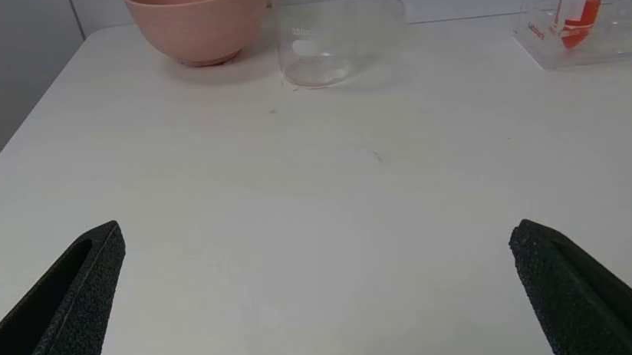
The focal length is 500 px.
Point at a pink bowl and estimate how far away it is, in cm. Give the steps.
Position in the image: (199, 15)
Endpoints: (136, 22), (261, 22)
Span in pixels = 261 − 136 = 125 px
Actual span ≈ 12.3 cm
Depth = focal length × actual span / span in pixels = 500 × 12.3 / 125 = 49.2 cm
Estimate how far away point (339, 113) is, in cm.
40.8
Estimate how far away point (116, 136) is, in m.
0.426
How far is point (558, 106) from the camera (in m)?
0.380
